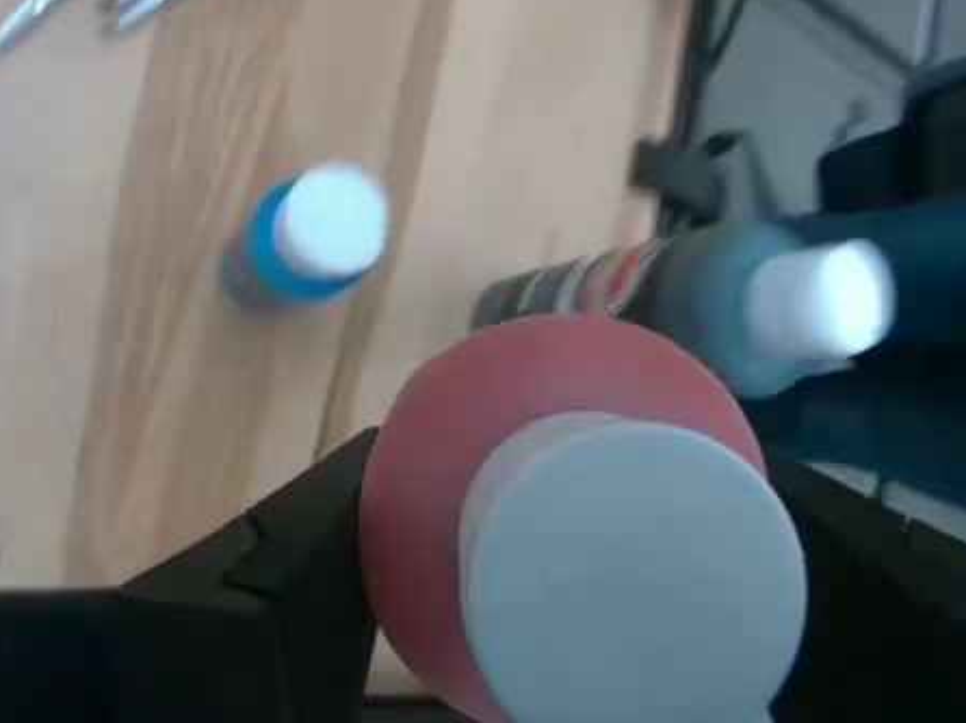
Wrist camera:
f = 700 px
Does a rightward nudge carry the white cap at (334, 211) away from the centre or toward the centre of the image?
Toward the centre

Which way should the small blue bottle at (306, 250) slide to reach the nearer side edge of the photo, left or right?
Left

